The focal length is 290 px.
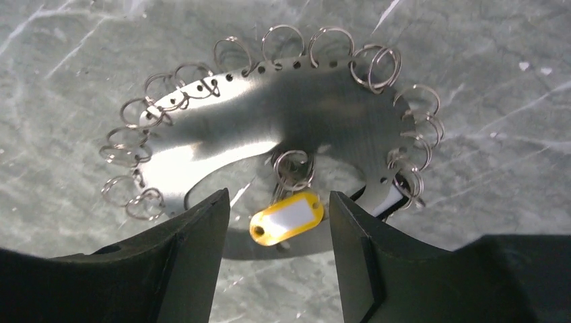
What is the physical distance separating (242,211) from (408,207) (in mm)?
101

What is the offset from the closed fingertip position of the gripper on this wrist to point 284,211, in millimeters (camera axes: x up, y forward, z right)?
(-12, 26, 2)

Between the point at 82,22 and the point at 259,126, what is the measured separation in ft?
0.397

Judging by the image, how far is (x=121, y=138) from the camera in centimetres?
18.6

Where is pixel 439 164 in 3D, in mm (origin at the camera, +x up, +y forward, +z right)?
(-2, 161, 82)

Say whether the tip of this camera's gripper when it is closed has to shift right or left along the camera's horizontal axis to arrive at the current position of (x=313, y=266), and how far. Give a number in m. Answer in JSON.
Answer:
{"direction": "right", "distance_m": 0.020}

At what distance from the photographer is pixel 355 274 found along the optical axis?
0.282 ft

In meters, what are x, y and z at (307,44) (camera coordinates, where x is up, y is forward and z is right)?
(0.061, 0.155, 0.009)

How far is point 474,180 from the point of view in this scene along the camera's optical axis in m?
0.160

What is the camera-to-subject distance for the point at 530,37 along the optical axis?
0.139m

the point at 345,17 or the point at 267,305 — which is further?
the point at 267,305

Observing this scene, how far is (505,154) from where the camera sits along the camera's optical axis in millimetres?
155

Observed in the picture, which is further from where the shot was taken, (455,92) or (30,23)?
(30,23)

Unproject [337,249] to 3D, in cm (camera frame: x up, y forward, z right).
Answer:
(-3.6, 11.9, 1.9)

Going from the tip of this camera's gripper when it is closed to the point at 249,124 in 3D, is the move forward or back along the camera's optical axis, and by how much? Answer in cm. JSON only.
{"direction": "forward", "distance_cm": 2.1}

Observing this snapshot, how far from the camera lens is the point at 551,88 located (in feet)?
0.470

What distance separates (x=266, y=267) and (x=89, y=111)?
0.152 metres

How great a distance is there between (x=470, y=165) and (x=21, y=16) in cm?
27.5

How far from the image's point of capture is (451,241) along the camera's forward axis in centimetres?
17.1

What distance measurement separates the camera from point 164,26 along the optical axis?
6.42 inches

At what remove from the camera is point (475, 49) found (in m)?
0.144

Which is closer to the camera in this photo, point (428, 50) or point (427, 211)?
point (428, 50)

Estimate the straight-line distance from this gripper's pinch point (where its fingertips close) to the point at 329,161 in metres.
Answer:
0.039

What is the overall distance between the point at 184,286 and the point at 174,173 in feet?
0.373

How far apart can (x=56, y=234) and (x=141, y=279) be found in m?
0.213
